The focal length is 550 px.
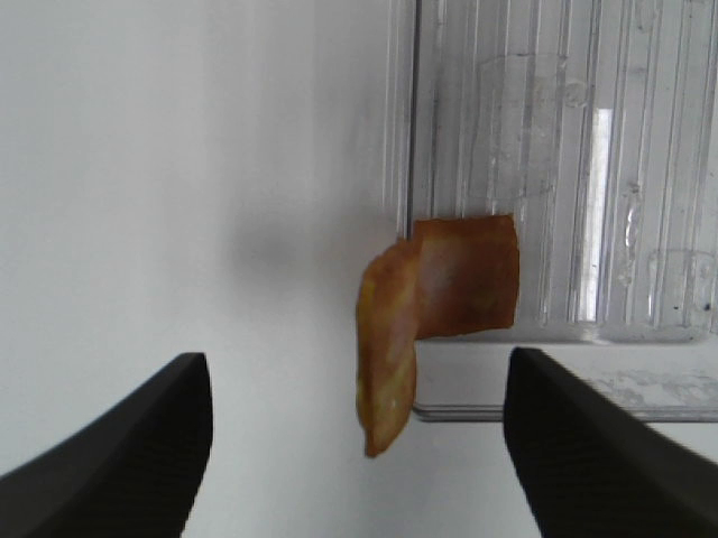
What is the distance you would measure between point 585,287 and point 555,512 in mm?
127

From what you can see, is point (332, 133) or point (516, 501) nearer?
point (332, 133)

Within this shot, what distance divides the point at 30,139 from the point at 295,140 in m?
0.091

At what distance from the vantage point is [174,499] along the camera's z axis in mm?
99

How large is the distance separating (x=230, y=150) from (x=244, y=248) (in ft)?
0.116

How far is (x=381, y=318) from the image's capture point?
4.44 inches

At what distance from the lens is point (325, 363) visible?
8.23 inches

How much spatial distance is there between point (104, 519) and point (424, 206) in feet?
0.498

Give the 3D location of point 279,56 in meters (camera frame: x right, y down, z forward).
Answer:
(-0.027, -0.066, 0.195)

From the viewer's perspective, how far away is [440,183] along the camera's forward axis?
20.3cm

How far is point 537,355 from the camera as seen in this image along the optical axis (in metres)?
0.113

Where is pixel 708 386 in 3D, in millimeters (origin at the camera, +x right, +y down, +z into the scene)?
(115, 46, 182)

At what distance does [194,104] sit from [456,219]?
4.00 inches

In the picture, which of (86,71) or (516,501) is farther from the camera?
(516,501)

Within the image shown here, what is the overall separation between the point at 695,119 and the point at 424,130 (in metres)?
0.098

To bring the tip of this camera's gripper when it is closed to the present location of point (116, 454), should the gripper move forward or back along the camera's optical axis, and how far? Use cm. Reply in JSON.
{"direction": "back", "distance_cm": 4.2}

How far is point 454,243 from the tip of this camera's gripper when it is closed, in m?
0.091

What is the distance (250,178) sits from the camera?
199 millimetres

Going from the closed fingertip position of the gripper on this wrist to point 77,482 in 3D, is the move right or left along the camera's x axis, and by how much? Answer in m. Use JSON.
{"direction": "left", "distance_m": 0.035}

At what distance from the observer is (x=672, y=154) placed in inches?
8.05

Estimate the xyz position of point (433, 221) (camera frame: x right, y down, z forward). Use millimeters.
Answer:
(28, -8, 201)

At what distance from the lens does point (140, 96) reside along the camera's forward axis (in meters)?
0.194

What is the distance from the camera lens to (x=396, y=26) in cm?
19.5

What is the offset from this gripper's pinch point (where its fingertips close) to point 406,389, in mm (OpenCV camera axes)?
(12, 2, 8)
